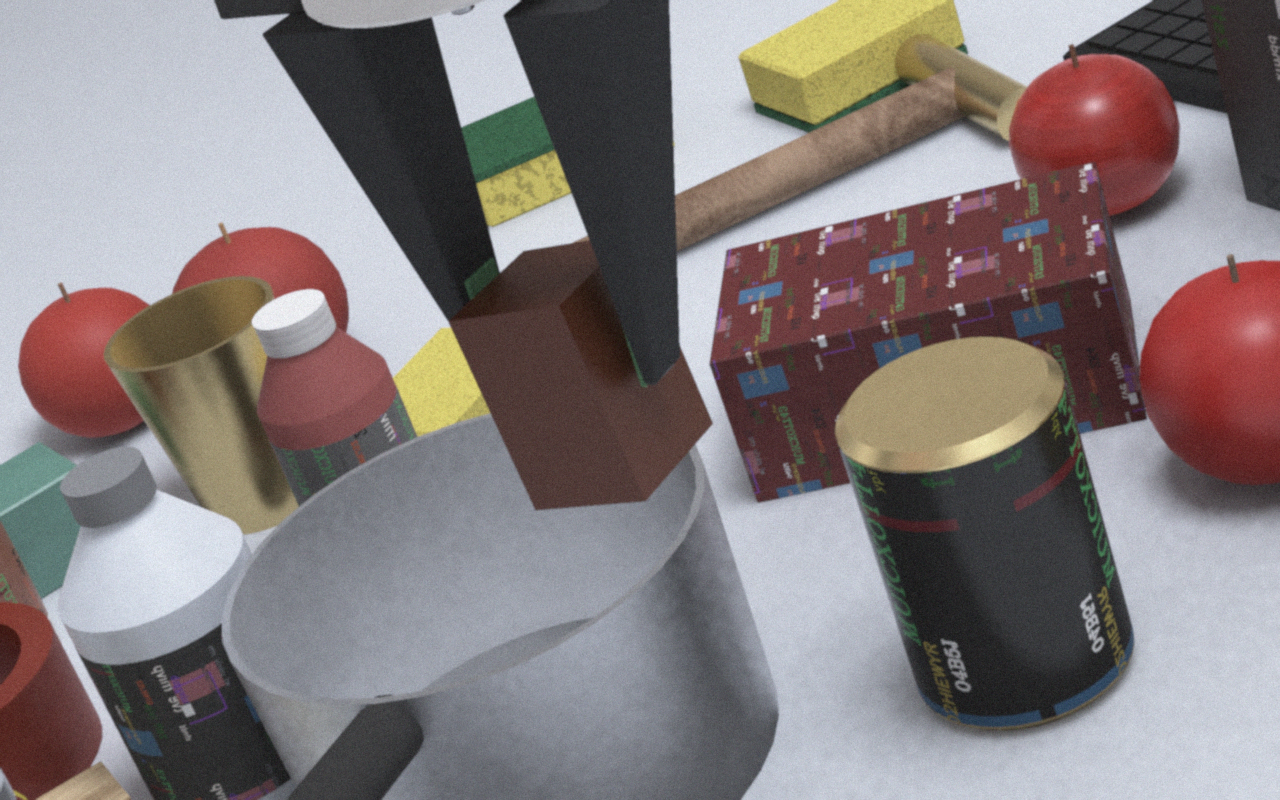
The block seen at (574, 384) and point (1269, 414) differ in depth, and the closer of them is the block seen at (574, 384).
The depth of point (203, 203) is 147.8 cm.
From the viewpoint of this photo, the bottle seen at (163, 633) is 87.4 cm away.
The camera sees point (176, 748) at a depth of 89.7 cm.
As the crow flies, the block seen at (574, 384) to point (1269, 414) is 37.3 cm.
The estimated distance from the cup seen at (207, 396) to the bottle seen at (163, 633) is 21.4 cm.
